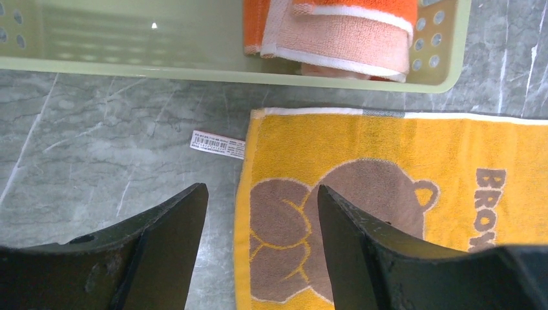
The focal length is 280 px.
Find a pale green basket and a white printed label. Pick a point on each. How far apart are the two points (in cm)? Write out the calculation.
Pale green basket: at (168, 39), depth ≈ 21.5 cm
White printed label: at (212, 143), depth ≈ 23.6 cm
Difference across the image ≈ 8.5 cm
Depth difference = 23.6 − 21.5 = 2.1 cm
Total distance = √(difference across the image² + depth difference²) = √(8.5² + 2.1²) = 8.8 cm
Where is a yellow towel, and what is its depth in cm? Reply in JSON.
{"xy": [444, 172], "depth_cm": 29.5}
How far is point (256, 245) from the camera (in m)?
0.257
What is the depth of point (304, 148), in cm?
25.4
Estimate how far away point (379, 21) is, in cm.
16.4
